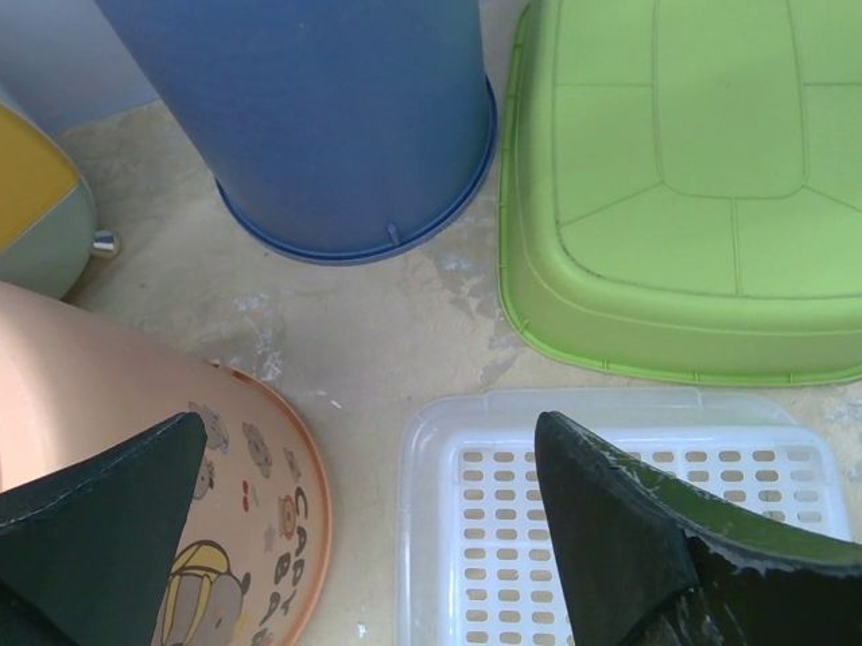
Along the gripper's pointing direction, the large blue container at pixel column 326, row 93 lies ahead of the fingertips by 21.4 centimeters.
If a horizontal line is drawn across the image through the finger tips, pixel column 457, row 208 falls above it.
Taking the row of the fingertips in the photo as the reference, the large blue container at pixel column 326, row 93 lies above it.
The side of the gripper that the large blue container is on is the left.
